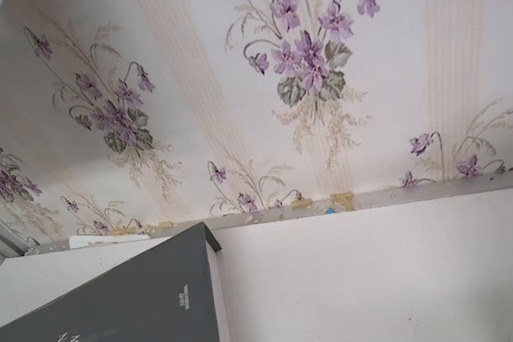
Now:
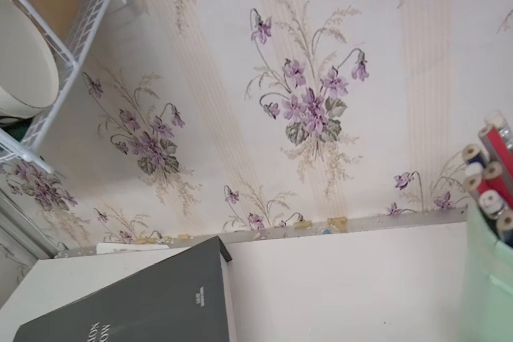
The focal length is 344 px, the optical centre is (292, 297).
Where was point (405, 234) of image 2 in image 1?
[425, 209]
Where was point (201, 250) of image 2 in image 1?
[184, 238]
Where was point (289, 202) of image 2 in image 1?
[285, 177]
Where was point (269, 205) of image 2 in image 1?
[261, 182]
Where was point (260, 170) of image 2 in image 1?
[249, 140]
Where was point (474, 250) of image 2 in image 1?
out of view
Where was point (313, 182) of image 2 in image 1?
[313, 152]
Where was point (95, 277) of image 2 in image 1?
[68, 276]
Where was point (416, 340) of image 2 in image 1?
[451, 339]
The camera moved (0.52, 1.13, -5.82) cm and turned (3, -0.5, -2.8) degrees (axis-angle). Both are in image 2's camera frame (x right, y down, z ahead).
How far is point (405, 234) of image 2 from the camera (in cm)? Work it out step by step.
In image 1: (425, 209)
Lens distortion: small, but non-square pixels can throw off triangulation
Depth by eye ≈ 36.9 cm
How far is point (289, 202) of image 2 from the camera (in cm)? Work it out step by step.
In image 1: (285, 177)
Lens distortion: small, but non-square pixels can throw off triangulation
Depth by eye ≈ 44.5 cm
